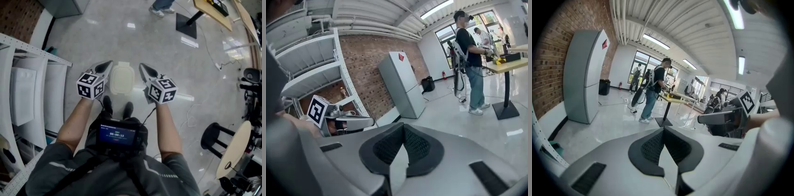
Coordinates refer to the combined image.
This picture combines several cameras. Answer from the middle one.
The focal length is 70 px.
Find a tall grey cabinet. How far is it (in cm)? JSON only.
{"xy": [402, 84], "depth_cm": 132.4}
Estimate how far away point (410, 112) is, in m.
1.503
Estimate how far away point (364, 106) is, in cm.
129.4
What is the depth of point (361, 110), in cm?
68.9
